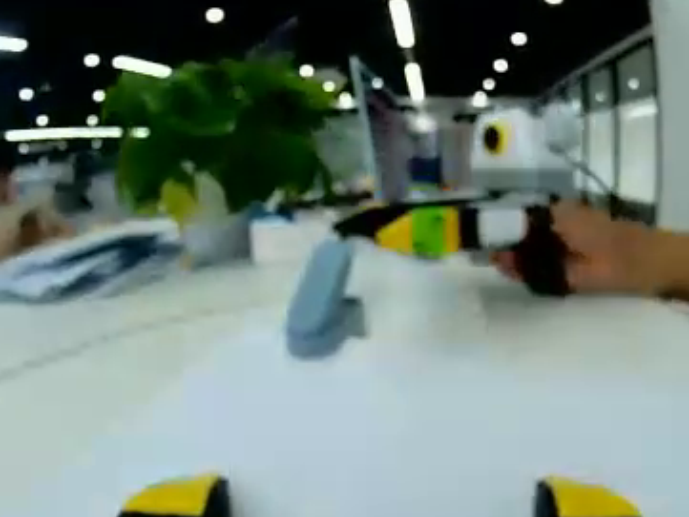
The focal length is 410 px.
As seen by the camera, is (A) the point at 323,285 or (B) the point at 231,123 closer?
(A) the point at 323,285

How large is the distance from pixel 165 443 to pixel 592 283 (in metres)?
0.31

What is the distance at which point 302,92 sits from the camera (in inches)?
19.10

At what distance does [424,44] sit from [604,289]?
542.8 centimetres

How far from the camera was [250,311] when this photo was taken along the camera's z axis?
0.993 feet

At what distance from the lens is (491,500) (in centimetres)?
10.7

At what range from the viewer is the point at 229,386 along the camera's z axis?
0.639 feet

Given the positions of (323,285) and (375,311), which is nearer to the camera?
(323,285)

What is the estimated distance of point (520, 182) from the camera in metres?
0.28

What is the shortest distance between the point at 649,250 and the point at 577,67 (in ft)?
19.73

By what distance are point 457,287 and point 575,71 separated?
607.3cm

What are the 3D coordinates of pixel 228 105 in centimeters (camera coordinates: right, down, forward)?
(-13.2, -17.0, 41.7)

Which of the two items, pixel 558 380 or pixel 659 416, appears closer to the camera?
pixel 659 416

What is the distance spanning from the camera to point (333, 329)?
0.746 ft

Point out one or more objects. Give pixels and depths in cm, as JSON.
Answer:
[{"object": "blue hole punch", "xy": [325, 296], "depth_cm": 22.1}, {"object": "white counter", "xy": [415, 453], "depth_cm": 13.6}]

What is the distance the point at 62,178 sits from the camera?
4338mm

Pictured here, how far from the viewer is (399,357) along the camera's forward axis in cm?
21.6

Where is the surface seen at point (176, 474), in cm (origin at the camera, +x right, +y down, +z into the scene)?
(-6.6, 7.8, 12.8)
